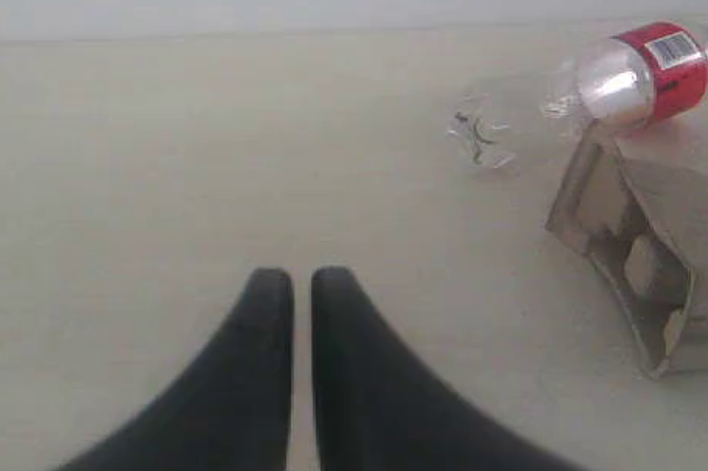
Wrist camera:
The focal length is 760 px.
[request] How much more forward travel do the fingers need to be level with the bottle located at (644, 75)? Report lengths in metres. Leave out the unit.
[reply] 0.355
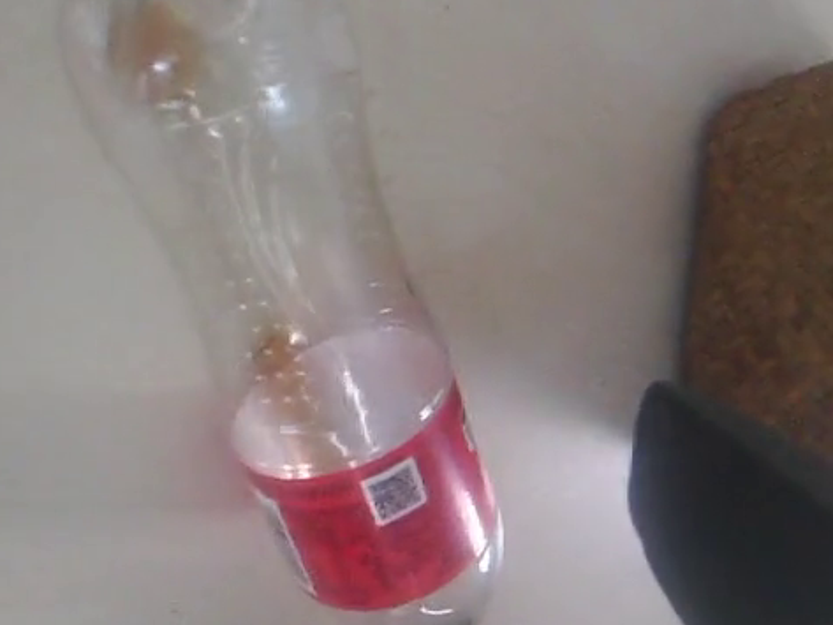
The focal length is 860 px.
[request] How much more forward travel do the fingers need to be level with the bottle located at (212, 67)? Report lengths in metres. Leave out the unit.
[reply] 0.148
